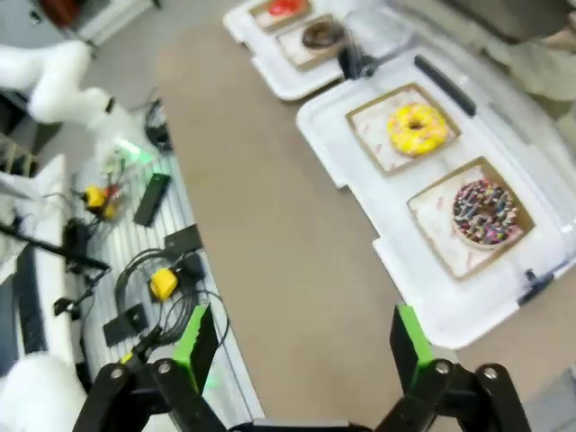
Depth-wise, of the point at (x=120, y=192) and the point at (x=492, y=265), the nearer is the point at (x=492, y=265).
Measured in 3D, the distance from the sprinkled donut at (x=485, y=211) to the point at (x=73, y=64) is 90.9 cm.
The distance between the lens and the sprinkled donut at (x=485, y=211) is 37.3 cm.
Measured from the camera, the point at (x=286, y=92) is 57.7 cm away.
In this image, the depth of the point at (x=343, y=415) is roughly 37.4 cm.
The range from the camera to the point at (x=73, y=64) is 61.5 cm.
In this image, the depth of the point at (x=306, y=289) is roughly 45.7 cm.
